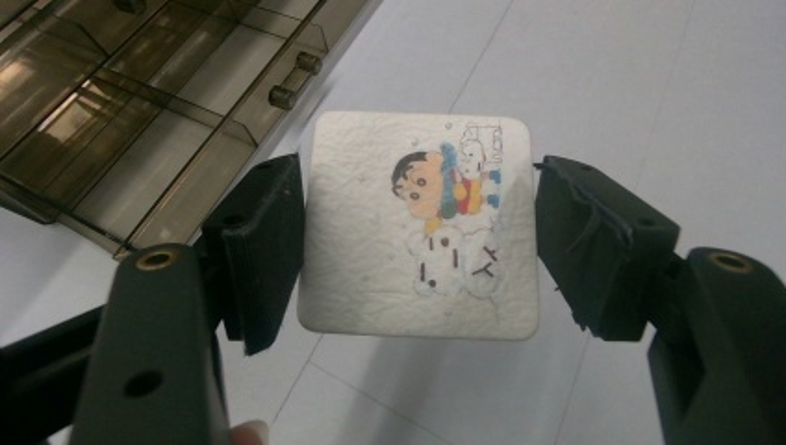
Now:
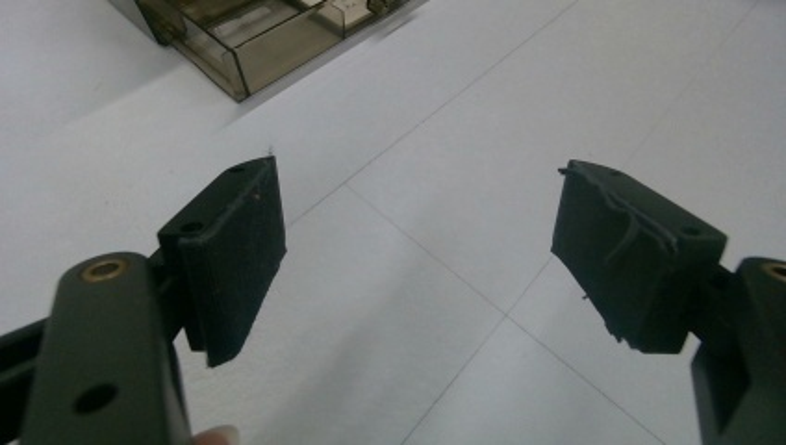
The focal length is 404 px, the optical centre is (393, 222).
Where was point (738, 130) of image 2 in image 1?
[739, 134]
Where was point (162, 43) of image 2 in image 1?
[46, 221]
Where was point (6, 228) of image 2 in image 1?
out of view
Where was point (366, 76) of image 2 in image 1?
hidden
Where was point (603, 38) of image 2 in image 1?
[553, 48]
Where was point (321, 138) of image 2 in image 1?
hidden
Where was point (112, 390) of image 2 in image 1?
on the gripper
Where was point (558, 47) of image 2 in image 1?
[505, 78]
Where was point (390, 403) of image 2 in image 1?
out of view
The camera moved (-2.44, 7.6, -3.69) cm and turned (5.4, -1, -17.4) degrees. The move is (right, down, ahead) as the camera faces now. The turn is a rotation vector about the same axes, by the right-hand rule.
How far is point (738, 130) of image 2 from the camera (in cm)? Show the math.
In image 1: (739, 134)
Lens distortion: small
Without the rotation = (739, 134) rotated by (-5.4, 1, 17.4) degrees = (755, 281)
Disparity in y = 281 - 130 = 151 px
Pixels from centre = 281 - 222 = 59 px
Depth = (focal length * move down - pixels from centre * move ahead) / disparity = (404 * 7.6 - 59 * (-3.69)) / 151 = (3070.4 - (-217.71)) / 151 = 3288.11 / 151 = 21.8 cm
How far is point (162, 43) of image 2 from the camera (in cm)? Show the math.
In image 1: (46, 221)
Lens distortion: small
Without the rotation = (46, 221) rotated by (-5.4, 1, 17.4) degrees = (71, 158)
Disparity in y = 158 - 43 = 115 px
Pixels from centre = 158 - 222 = -64 px
Depth = (focal length * move down - pixels from centre * move ahead) / disparity = (404 * 7.6 - (-64) * (-3.69)) / 115 = (3070.4 - 236.16) / 115 = 2834.24 / 115 = 24.6 cm
